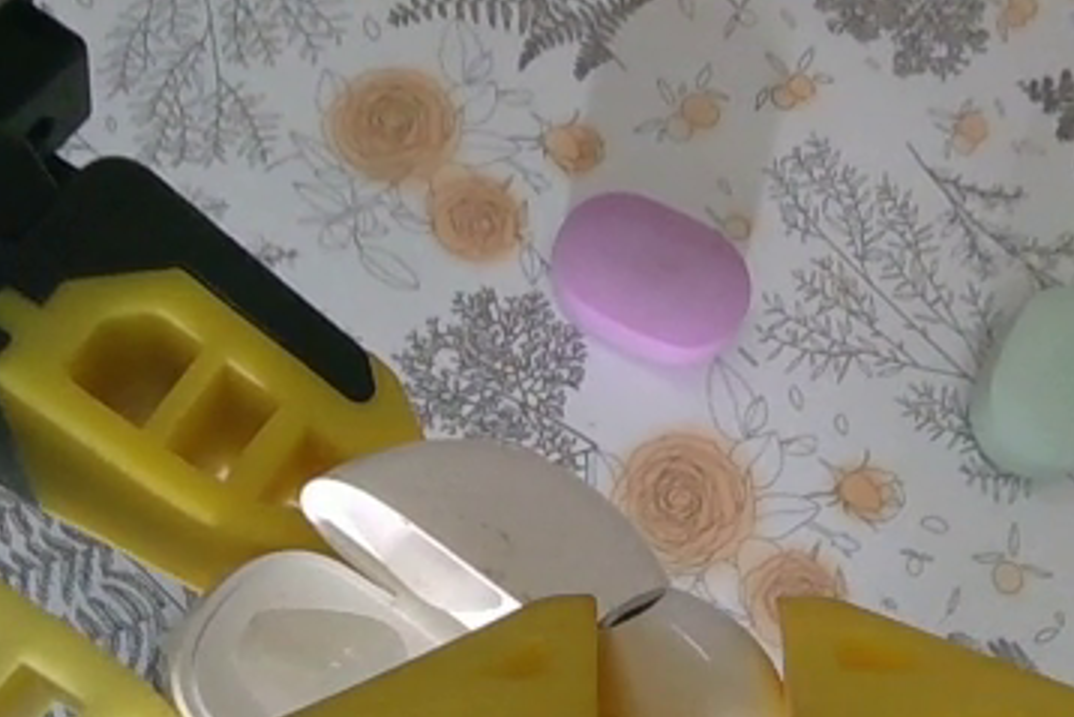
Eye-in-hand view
from the camera's view, the white earbud is, relative to the open case at x=352, y=622, on the right.
Compared with the lilac egg-shaped case at x=652, y=277, the open case at x=352, y=622 sits to the left in the photo.
the lilac egg-shaped case at x=652, y=277 is the destination; in depth from the camera, the white earbud goes farther
The answer for where the white earbud is vertically in the image relative to the lilac egg-shaped case at x=652, y=277 is down.
the lilac egg-shaped case at x=652, y=277 is the destination; in depth from the camera, the open case at x=352, y=622 goes farther
